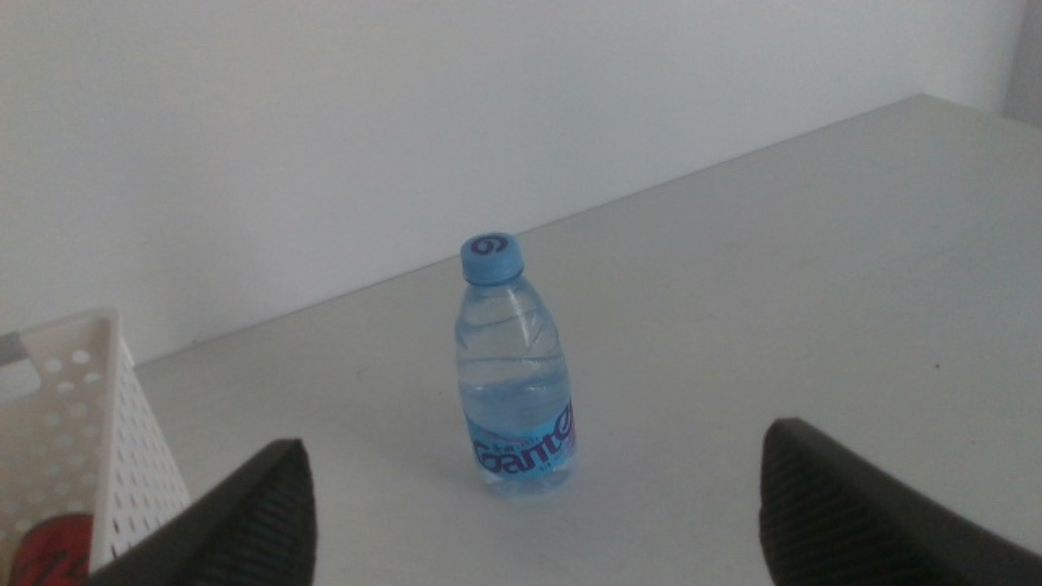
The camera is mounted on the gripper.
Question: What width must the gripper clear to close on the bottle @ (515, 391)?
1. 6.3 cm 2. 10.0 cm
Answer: 1

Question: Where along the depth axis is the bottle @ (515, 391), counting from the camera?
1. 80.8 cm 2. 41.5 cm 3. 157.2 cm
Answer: 2

